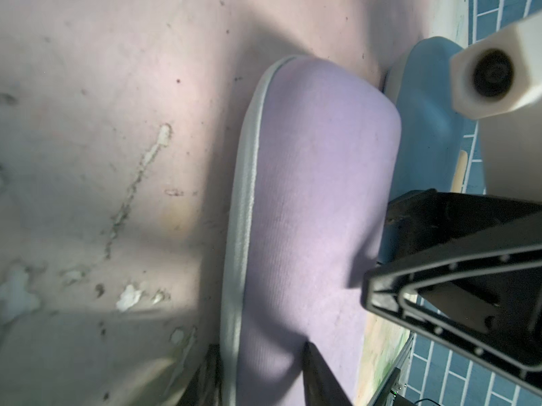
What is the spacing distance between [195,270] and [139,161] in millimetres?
41

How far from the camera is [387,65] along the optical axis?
196 mm

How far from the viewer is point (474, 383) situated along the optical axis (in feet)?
1.914

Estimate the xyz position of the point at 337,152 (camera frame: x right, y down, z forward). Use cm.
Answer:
(2.5, -1.7, 8.7)

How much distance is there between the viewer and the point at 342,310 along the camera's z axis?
0.334 ft

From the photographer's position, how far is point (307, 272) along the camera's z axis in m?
0.085

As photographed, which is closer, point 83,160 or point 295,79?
point 83,160

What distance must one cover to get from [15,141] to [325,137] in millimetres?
83

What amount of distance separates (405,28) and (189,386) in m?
0.286

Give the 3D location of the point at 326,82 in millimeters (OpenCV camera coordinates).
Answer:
(19, -39, 83)

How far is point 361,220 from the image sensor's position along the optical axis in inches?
3.98

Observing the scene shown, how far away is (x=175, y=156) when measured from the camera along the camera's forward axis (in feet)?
0.241

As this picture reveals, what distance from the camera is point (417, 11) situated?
0.237 metres

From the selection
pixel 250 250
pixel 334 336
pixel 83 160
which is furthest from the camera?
pixel 334 336

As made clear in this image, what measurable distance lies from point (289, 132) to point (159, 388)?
0.319 feet

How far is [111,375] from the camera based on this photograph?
65 mm

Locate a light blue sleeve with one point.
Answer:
(426, 123)

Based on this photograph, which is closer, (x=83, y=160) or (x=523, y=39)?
(x=83, y=160)
